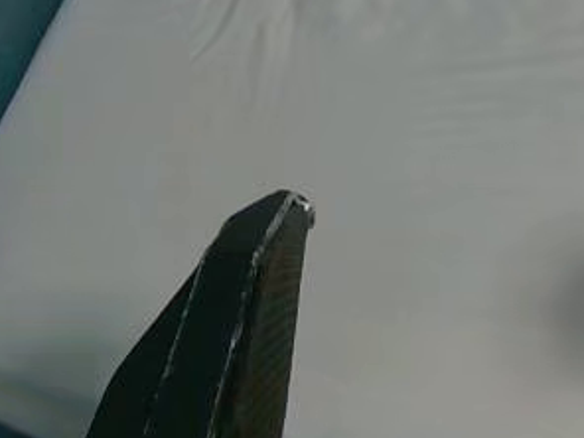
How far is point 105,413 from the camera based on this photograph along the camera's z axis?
0.252 feet

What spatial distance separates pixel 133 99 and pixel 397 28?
0.170 meters

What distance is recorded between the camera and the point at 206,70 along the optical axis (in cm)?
51.5

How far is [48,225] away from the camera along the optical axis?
1.589ft

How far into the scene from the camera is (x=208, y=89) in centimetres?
50.6

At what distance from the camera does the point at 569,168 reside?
416 mm

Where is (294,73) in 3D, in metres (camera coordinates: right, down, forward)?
(0.002, -0.089, 0.497)

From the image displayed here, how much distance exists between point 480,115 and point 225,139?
0.492 feet

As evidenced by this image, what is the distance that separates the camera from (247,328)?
0.084 metres

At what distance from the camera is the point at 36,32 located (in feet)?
1.888

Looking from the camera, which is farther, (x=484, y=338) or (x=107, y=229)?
(x=107, y=229)

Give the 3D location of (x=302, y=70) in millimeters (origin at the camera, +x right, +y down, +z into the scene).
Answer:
(7, -92, 497)

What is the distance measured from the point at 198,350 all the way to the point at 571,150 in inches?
14.91

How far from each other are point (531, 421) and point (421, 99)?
192 mm

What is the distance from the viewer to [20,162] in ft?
1.669

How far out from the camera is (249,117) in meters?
0.489

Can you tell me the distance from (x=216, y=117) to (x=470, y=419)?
23.3 centimetres

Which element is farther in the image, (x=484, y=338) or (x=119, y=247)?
(x=119, y=247)

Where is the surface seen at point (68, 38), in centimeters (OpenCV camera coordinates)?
(-14.6, -12.0, 54.9)

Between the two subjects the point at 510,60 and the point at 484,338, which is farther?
the point at 510,60

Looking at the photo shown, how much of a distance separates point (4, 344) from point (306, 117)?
0.202 meters
